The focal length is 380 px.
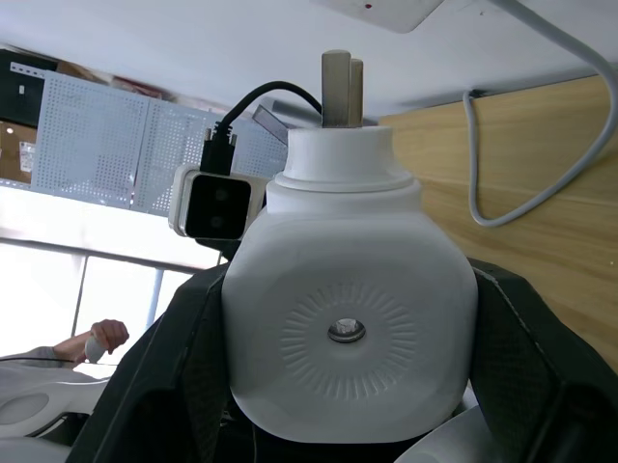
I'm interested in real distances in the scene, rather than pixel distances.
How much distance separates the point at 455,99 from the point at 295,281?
0.52 metres

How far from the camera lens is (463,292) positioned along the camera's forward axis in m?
0.08

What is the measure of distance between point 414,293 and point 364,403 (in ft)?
0.10

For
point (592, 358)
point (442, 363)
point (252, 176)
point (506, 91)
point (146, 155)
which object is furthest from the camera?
point (146, 155)

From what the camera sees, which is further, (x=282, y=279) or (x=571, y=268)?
(x=571, y=268)

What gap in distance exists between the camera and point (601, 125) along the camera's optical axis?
0.28 m

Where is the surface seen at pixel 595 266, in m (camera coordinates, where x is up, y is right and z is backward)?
(-0.026, 0.213, -0.274)

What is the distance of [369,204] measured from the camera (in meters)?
0.08

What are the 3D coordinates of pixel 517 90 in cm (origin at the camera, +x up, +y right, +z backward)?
(15.4, 22.7, -40.2)

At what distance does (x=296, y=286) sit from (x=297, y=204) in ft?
0.06

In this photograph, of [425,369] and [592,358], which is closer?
[592,358]

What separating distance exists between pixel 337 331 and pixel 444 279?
26 mm

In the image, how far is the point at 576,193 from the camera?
294mm

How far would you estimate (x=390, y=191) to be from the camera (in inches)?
3.19

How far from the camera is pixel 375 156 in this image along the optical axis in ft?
0.27

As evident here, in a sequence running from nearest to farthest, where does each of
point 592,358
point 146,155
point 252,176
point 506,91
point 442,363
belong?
point 592,358 < point 442,363 < point 252,176 < point 506,91 < point 146,155

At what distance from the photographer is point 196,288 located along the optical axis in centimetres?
7.8

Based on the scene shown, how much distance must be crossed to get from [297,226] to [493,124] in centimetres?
39.6

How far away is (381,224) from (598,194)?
287mm

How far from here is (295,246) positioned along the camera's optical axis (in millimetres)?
76

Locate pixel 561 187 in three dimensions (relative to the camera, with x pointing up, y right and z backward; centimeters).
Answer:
(3.7, 20.9, -30.5)

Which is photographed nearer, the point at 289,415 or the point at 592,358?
the point at 592,358

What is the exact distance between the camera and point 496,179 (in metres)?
0.38
